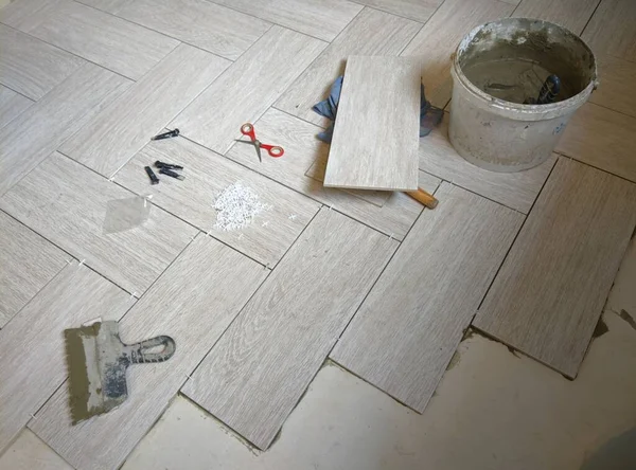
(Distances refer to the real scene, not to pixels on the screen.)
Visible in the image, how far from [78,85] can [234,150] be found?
647 mm

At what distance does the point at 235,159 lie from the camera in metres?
1.43

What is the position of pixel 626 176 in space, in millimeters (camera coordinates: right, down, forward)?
(826, -157, 1317)

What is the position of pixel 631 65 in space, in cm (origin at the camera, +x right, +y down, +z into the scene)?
(98, -53, 154)

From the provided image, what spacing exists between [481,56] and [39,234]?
130cm

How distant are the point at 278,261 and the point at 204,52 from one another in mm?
883

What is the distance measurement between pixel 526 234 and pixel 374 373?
1.73ft

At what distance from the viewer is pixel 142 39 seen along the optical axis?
5.77 ft

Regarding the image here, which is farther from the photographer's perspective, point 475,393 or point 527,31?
point 527,31

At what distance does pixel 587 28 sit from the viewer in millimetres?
1628

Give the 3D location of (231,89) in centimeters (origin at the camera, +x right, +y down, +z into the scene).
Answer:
(-28, -47, 159)

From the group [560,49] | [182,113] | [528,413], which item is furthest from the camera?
[182,113]

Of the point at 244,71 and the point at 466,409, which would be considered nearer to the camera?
the point at 466,409

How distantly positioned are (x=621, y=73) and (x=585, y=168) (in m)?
0.42

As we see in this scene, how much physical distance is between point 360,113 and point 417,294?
55 centimetres

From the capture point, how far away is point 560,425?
1.01m

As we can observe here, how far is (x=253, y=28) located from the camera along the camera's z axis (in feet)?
5.75

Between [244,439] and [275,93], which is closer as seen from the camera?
[244,439]

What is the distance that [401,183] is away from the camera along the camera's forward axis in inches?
49.5

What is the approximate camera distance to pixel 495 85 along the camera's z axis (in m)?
1.35

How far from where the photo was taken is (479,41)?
1304mm

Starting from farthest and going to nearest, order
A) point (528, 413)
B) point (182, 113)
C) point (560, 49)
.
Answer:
point (182, 113) → point (560, 49) → point (528, 413)

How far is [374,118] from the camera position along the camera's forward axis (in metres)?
1.38
